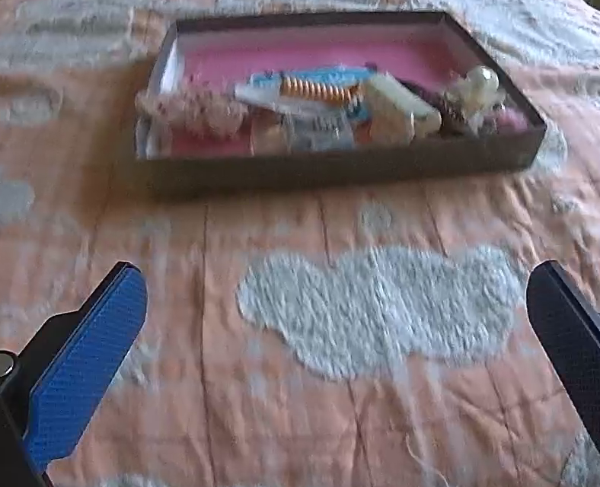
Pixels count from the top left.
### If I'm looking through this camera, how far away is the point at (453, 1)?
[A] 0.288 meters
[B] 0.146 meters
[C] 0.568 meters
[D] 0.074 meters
C

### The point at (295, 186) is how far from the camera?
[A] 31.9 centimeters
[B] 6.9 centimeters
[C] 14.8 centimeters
A

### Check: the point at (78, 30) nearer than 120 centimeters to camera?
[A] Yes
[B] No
A

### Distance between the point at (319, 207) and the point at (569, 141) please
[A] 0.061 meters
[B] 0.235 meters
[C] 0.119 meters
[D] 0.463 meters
B

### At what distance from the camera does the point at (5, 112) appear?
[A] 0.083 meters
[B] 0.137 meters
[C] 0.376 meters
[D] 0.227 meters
C

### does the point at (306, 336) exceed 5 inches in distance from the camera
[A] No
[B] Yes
B

